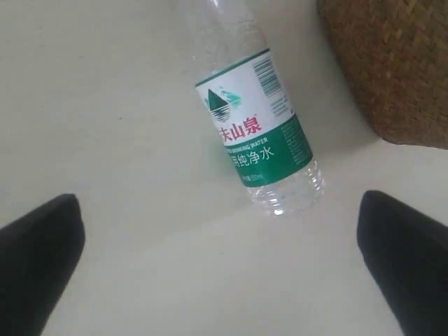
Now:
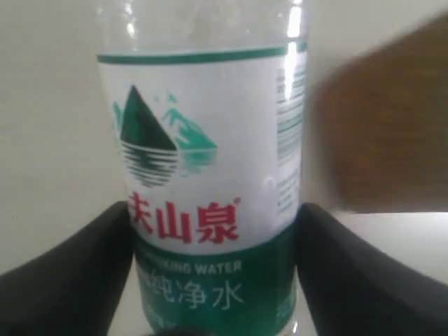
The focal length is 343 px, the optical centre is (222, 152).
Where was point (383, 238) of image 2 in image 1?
[438, 174]
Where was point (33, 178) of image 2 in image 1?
[16, 129]
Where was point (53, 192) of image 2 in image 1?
[38, 142]
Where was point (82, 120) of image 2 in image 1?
[59, 60]
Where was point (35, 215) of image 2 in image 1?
[24, 167]
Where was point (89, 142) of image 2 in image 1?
[69, 86]
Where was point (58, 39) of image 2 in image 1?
out of view
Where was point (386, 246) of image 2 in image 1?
[441, 183]
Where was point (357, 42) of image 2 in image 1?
out of view
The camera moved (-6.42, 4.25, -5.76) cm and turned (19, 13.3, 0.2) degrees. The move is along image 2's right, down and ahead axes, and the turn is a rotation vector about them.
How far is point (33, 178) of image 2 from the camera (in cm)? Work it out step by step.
Match in image 1: (16, 129)
Lens distortion: small
With the camera's turn undone = (16, 129) rotated by (-19, -13.3, -0.2) degrees = (-124, 254)
Disparity in x = -124 − 33 = -157 px
Pixels from centre = -124 − 222 = -346 px
Depth = (focal length × move right − pixels from centre × move ahead) / disparity = (343 × (-6.42) − (-346) × (-5.76)) / (-157) = (-2202.06 − 1992.96) / (-157) = -4195.02 / (-157) = 26.7 cm
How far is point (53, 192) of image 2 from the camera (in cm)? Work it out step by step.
Match in image 1: (38, 142)
Lens distortion: small
With the camera's turn undone = (38, 142) rotated by (-19, -13.3, -0.2) degrees = (-96, 270)
Disparity in x = -96 − 53 = -149 px
Pixels from centre = -96 − 222 = -318 px
Depth = (focal length × move right − pixels from centre × move ahead) / disparity = (343 × (-6.42) − (-318) × (-5.76)) / (-149) = (-2202.06 − 1831.68) / (-149) = -4033.74 / (-149) = 27.1 cm
